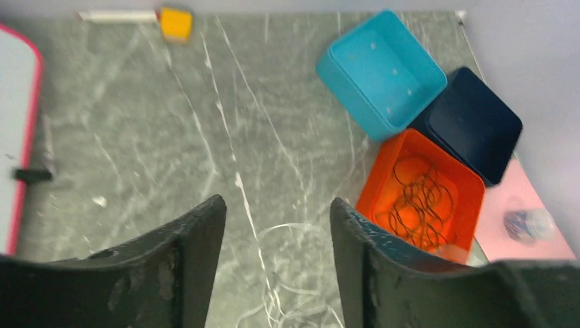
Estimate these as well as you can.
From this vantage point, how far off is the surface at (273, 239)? 16.9 in.
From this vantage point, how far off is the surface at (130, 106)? 16.2 in.
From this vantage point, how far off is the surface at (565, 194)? 24.4 in.
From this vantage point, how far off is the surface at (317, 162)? 19.0 in.
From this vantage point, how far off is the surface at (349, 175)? 19.5 in.
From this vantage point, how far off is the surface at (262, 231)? 16.8 in.
